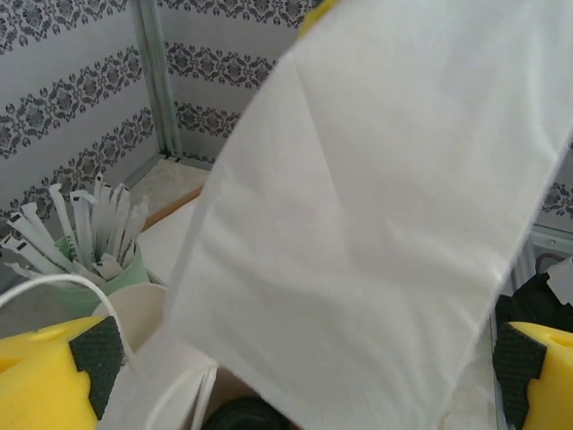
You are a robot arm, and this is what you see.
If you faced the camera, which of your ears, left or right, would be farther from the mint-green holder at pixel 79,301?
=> left
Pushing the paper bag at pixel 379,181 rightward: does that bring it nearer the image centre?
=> no
